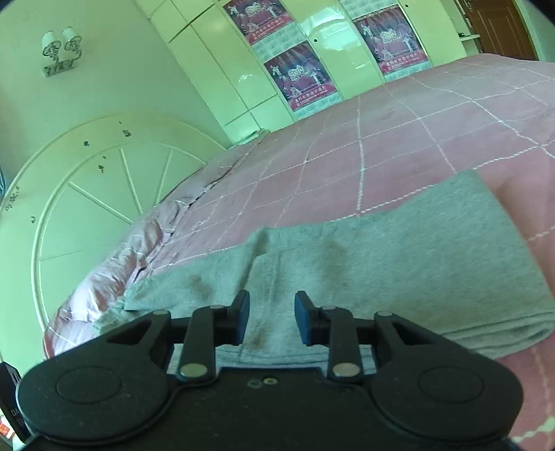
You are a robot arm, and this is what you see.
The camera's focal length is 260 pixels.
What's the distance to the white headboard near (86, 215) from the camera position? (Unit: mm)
934 millimeters
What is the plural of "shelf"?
The plural is "shelves".
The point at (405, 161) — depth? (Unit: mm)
381 millimeters
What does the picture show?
A black gripper is in front of a bed with a pink checked cover and a grey-green garment lying on it, with pale green cupboards behind.
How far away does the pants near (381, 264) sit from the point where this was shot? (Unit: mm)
234 millimeters
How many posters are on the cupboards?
There are three posters.
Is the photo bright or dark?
It's bright, with light reflecting off the glossy surfaces.
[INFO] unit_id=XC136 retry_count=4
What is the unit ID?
The unit ID is XC136.
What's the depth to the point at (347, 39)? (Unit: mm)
1358 millimeters
